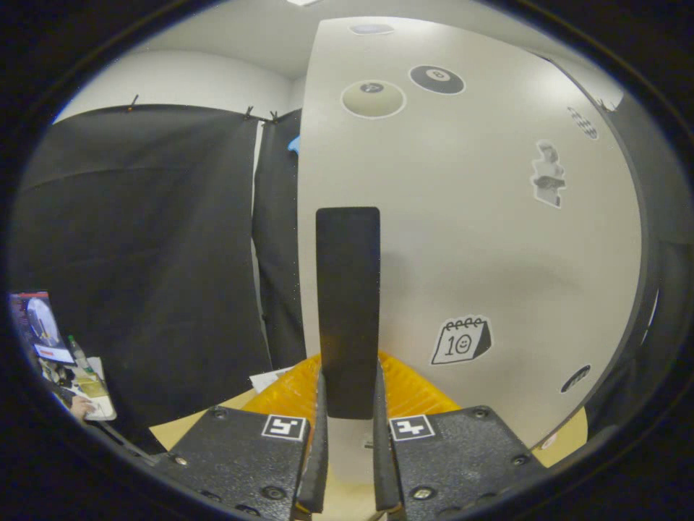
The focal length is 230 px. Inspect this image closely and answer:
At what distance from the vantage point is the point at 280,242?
106.0 centimetres

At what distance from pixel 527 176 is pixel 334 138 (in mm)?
161

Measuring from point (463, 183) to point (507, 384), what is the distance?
0.200 metres

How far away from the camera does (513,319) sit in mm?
138

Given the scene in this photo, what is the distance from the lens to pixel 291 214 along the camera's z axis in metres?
1.027

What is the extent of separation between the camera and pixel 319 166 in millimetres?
169

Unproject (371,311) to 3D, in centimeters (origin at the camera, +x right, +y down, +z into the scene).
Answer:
(1.3, 3.0, 11.9)

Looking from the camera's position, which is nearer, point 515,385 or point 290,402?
point 290,402

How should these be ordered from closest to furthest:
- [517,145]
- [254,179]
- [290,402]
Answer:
[290,402] → [517,145] → [254,179]

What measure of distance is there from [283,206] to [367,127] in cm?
94.8

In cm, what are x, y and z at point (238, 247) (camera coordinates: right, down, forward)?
(-49.1, -6.7, 97.9)

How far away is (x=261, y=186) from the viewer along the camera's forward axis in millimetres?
1063

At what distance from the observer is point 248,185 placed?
1.013m

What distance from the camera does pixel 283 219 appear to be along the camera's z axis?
104.4cm

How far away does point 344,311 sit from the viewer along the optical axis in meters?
0.119

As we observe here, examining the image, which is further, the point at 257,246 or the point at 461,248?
the point at 257,246

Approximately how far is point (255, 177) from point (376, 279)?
118.8cm

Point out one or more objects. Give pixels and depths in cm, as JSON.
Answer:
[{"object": "cabinet door", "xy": [494, 239], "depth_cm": 14.0}, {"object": "black upright handle", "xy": [348, 304], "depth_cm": 11.9}]
